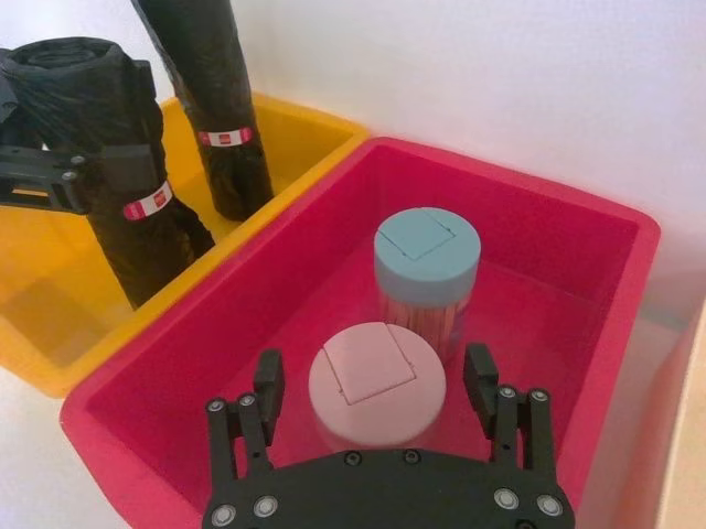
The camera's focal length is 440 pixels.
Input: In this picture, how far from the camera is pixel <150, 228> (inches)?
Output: 9.0 inches
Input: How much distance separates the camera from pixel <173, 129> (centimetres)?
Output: 33.2 centimetres
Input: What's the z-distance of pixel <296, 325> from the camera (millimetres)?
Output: 264 millimetres
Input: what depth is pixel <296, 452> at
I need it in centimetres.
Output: 21.3 centimetres
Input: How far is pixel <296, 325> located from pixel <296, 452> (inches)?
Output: 3.0 inches
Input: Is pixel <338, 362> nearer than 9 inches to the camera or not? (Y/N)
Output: Y
